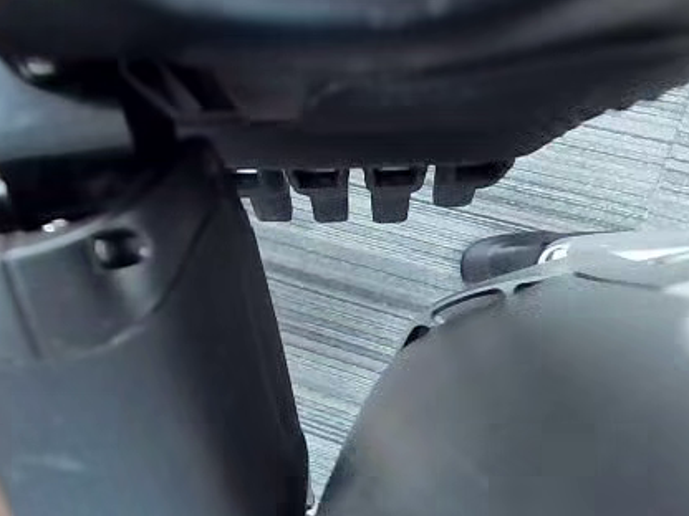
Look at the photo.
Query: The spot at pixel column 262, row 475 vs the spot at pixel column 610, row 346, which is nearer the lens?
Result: The spot at pixel column 262, row 475.
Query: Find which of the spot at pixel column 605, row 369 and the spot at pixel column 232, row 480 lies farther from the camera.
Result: The spot at pixel column 605, row 369.
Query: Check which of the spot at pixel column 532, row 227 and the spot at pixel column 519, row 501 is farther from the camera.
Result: The spot at pixel column 532, row 227.
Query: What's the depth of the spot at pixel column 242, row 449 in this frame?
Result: About 6.0 cm.
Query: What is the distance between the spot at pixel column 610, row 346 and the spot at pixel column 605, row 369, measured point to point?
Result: About 0.9 cm.
